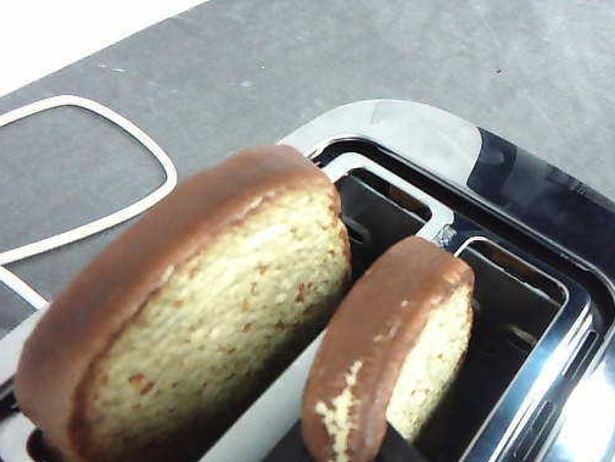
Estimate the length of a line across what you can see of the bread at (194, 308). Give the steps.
Physical size ~ 9.9 cm
Opposite edges: (52, 451), (325, 178)
Apparent size = sqrt((325 - 52)**2 + (451 - 178)**2) = 386 px
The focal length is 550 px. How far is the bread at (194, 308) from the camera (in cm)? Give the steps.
Depth = focal length * physical size / apparent size = 550 * 9.9 / 386 = 14.1 cm
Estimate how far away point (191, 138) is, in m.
0.480
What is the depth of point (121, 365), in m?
0.126
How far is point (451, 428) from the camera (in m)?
0.159
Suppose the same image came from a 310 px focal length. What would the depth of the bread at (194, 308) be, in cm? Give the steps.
Depth = focal length * physical size / apparent size = 310 * 9.9 / 386 = 8.0 cm
